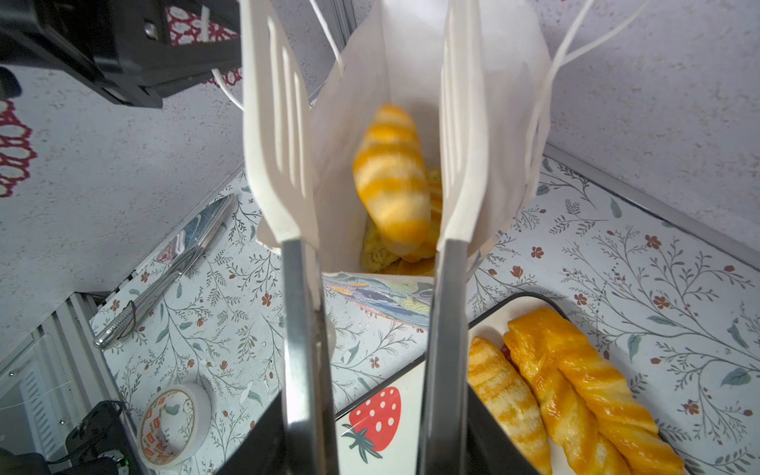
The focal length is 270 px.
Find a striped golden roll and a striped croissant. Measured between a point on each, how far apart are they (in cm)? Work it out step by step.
Striped golden roll: pixel (389, 165), depth ≈ 17.6 cm
Striped croissant: pixel (626, 424), depth ≈ 26.8 cm
Offset in the image plane ≈ 33.1 cm
Depth offset = 26.8 - 17.6 = 9.2 cm
Distance = √(offset in the image plane² + depth offset²) = √(33.1² + 9.2²) = 34.4 cm
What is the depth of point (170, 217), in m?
0.554
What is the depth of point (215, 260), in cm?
47.1
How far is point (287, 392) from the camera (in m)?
0.063
